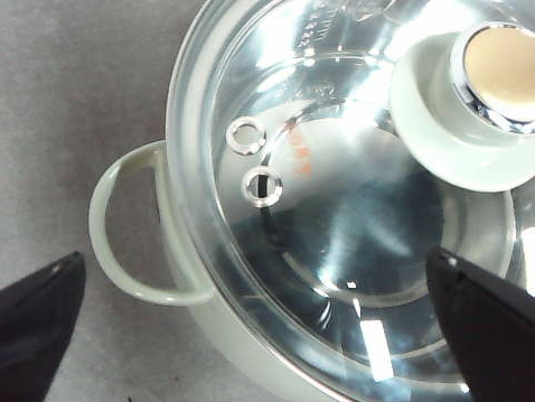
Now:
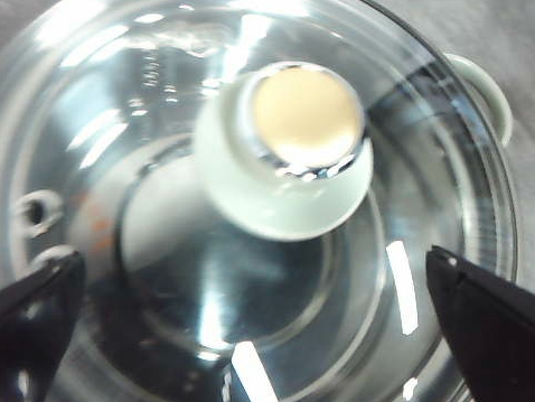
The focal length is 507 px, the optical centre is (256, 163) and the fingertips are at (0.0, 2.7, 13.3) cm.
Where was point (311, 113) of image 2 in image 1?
[520, 71]
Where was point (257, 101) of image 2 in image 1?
[472, 51]
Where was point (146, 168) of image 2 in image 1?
[294, 120]
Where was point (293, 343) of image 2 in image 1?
[400, 309]
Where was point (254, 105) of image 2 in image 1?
[469, 55]
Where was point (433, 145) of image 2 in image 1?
out of view
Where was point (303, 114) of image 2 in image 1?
[513, 71]
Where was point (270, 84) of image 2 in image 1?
[484, 39]
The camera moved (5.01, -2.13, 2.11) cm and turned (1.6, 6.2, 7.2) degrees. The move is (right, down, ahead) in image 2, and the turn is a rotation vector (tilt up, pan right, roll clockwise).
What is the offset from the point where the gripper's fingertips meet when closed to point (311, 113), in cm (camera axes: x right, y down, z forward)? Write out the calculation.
Same point in image 1: (520, 71)
Lens distortion: small
Without the rotation = (520, 71) rotated by (-1.6, -6.2, -7.2) degrees = (441, 62)
Shift in x = 441 − 311 = 130 px
Pixels from centre = 441 − 256 = 185 px
Depth = (focal length × move right − pixels from centre × move ahead) ÷ shift = (507 × 5.01 − 185 × 2.11) ÷ 130 = (2540.07 − 390.35) ÷ 130 = 2149.72 ÷ 130 = 16.5 cm
Right of the camera = (x − centre x) × depth ÷ focal length = (311 − 256) × 16.5 ÷ 507 = 1.8 cm
Down from the camera = (y − centre y) × depth ÷ focal length = (113 − 163) × 16.5 ÷ 507 = -1.6 cm
From the fingertips = (right, down, depth) − fingertips = (1.8, -1.6, 16.5) − (0.0, 2.7, 13.3) = (1.8, -4.3, 3.2) cm
Would the fingertips close on that exact spot? no
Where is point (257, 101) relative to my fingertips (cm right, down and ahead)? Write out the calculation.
Same point in image 1: (472, 51)
Lens distortion: small
Without the rotation = (472, 51) rotated by (-1.6, -6.2, -7.2) degrees = (395, 48)
Shift in x = 395 − 257 = 138 px
Pixels from centre = 395 − 256 = 139 px
Depth = (focal length × move right − pixels from centre × move ahead) ÷ shift = (507 × 5.01 − 139 × 2.11) ÷ 138 = (2540.07 − 293.29) ÷ 138 = 2246.78 ÷ 138 = 16.3 cm
Right of the camera = (x − centre x) × depth ÷ focal length = (257 − 256) × 16.3 ÷ 507 = 0.0 cm
Down from the camera = (y − centre y) × depth ÷ focal length = (101 − 163) × 16.3 ÷ 507 = -2.0 cm
From the fingertips = (right, down, depth) − fingertips = (0.0, -2.0, 16.3) − (0.0, 2.7, 13.3) = (0.0, -4.7, 3.0) cm
Would the fingertips close on that exact spot? no
